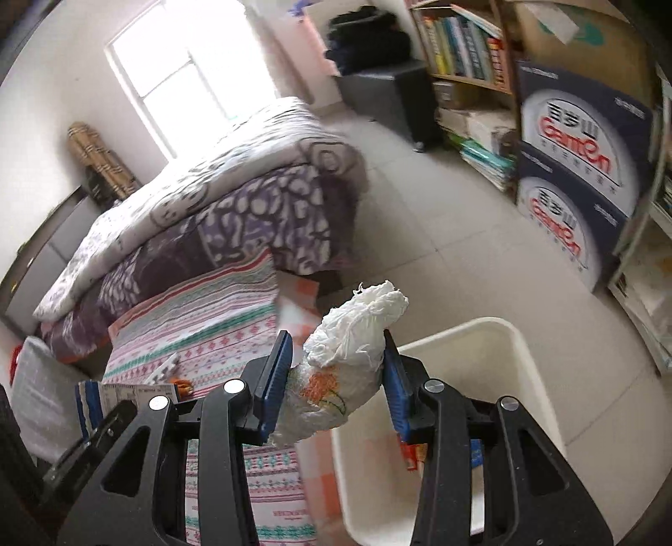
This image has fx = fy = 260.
> which one is more distant the bed near column 201, row 328 or the white bin near column 503, row 336
Options: the bed | the white bin
the bed
> Judge whether the point at column 338, row 144 lies more than 0.24 metres away from the camera.
Options: No | Yes
Yes
> Which is more close to camera, the point at column 460, row 124 or the point at column 305, row 390?
Options: the point at column 305, row 390 | the point at column 460, row 124
the point at column 305, row 390
> Could you figure out which of the point at column 439, row 341 and the point at column 154, row 283 is farther away?
Options: the point at column 154, row 283 | the point at column 439, row 341
the point at column 154, row 283
> How much distance separates the camera from the point at column 412, row 368?
Options: 0.088 metres | 0.135 metres
0.088 metres
> Estimate how far the white bin near column 503, row 336 lies from the bed near column 201, row 328 in the physical scene.
Options: 0.456 metres | 0.822 metres
0.456 metres
> Can you estimate how far the point at column 381, row 172 is from the point at column 460, row 124?
Options: 0.235 metres | 0.413 metres | 0.134 metres
0.413 metres
> I'd like the distance from the camera to the point at column 381, row 172.
Options: 0.704 metres | 1.057 metres | 0.469 metres
1.057 metres
